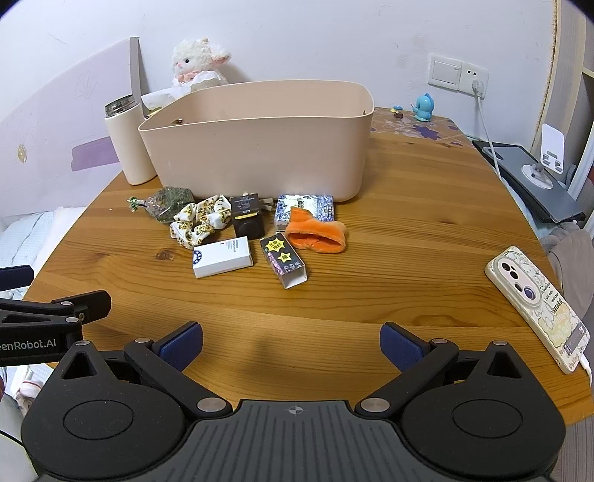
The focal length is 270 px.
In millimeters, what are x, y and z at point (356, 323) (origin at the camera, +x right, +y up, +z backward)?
(53, -53, -228)

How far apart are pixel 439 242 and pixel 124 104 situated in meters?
0.48

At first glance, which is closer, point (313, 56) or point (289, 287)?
point (289, 287)

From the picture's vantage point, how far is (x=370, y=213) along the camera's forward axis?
1.066ft

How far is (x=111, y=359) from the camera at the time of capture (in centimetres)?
7.4

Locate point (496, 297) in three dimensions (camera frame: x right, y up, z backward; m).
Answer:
(0.208, -0.039, -0.231)

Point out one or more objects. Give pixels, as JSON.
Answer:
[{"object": "phone", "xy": [538, 307]}]

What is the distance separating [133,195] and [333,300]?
14.31 inches

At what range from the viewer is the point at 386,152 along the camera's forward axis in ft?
1.43

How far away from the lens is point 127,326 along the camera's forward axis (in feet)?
0.77

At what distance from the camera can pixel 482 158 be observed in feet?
1.44

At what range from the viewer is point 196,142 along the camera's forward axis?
0.914 feet

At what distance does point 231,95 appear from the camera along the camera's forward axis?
0.41m

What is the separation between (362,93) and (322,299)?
0.31 meters

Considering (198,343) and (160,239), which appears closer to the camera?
(198,343)

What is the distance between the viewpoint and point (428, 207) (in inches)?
13.02

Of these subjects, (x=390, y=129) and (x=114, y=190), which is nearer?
(x=114, y=190)

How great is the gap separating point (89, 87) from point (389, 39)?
861 millimetres
